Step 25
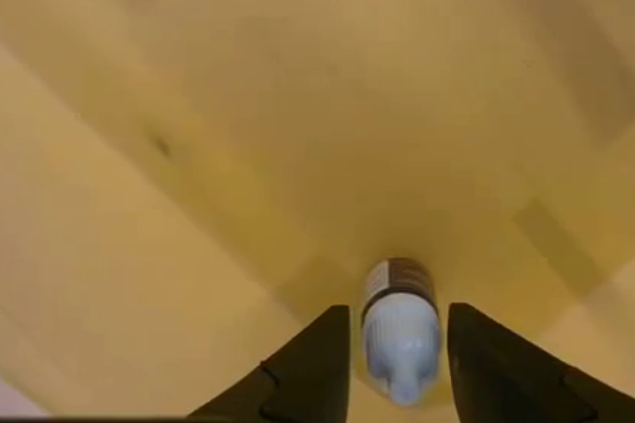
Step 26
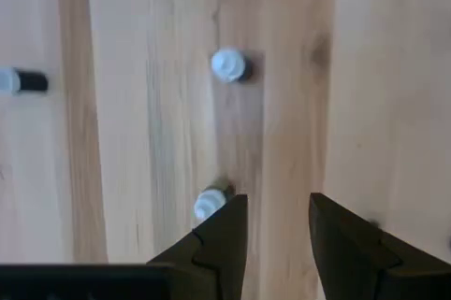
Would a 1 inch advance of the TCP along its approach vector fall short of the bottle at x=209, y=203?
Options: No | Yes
Yes
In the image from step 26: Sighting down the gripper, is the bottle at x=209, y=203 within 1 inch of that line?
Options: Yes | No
No
